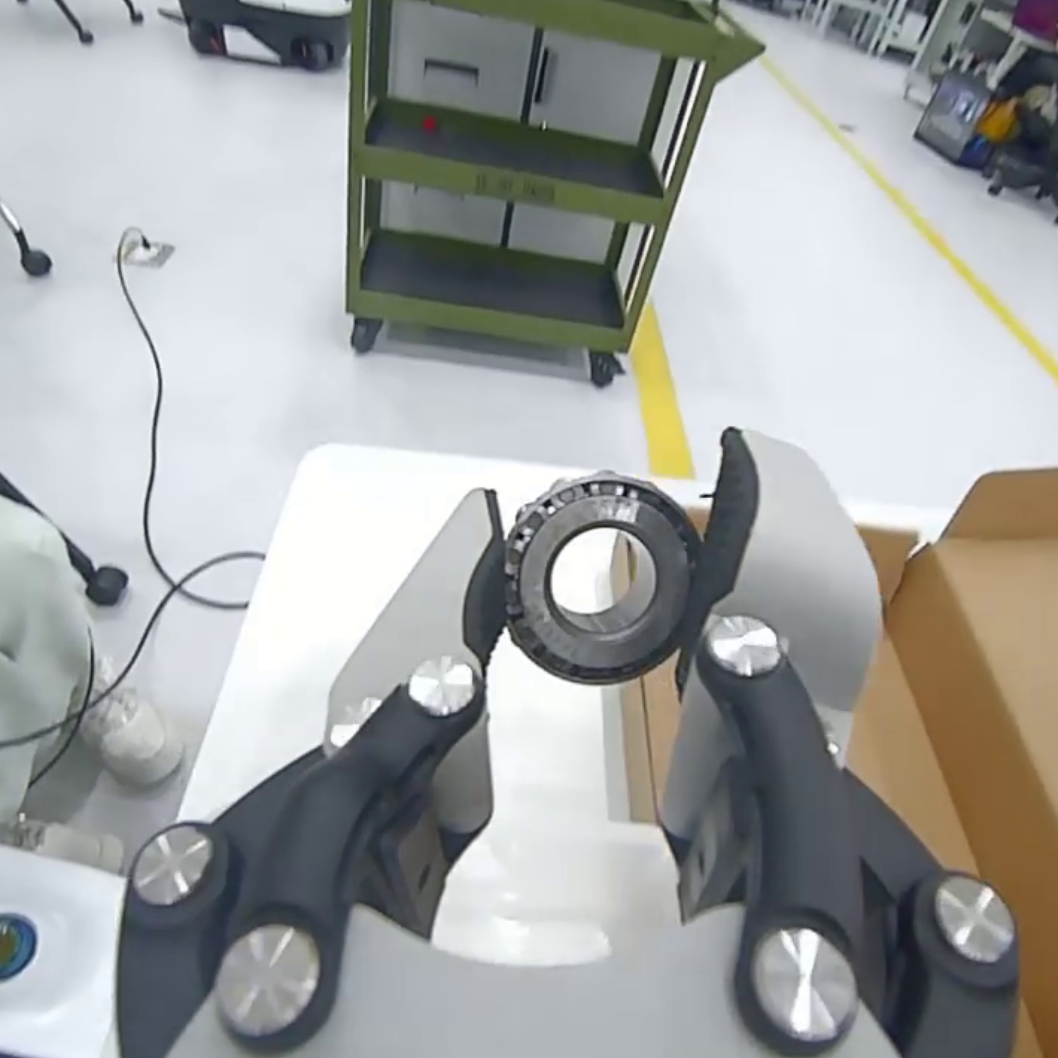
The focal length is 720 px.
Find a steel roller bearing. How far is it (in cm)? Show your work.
Pixel: (628, 638)
Edges: (581, 683), (615, 474)
Size in pixels = sqrt((615 - 581)**2 + (683 - 474)**2) = 212 px
Physical size ~ 3.7 cm
Depth = focal length * physical size / size in pixels = 720 * 3.7 / 212 = 12.6 cm
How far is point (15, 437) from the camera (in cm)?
126.0
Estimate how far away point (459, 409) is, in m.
1.54
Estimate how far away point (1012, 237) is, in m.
2.98
